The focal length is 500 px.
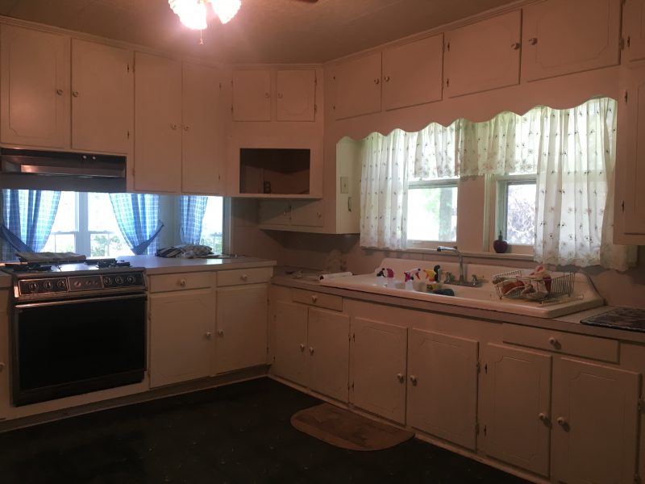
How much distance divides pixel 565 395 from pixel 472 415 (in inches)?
19.8

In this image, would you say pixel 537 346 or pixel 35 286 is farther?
pixel 35 286

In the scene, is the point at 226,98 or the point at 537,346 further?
the point at 226,98

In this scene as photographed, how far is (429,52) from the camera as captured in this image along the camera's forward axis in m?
3.18

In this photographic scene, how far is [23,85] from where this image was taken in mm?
3139

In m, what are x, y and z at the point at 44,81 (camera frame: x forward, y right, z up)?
(3.21, -1.77, 1.02)

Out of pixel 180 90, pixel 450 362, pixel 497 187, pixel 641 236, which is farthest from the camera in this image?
pixel 180 90

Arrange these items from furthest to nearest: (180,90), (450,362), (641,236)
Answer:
(180,90) → (450,362) → (641,236)

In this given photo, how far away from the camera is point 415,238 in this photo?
365 centimetres

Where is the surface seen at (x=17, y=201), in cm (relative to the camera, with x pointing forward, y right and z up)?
(498, -301, 40)

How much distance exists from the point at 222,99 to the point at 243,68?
30cm

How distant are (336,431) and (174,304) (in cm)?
138

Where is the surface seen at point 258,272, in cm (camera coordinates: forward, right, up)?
(385, -49, -23)

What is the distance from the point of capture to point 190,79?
150 inches

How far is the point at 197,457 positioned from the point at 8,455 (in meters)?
0.97

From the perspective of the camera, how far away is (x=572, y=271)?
2.77 m

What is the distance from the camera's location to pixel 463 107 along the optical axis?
2994 mm

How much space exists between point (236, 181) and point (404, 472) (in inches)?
97.8

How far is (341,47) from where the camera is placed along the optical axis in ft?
11.6

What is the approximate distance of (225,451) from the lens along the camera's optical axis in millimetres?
2676

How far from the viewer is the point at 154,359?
3.36 metres

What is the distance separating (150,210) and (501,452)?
4.74 meters
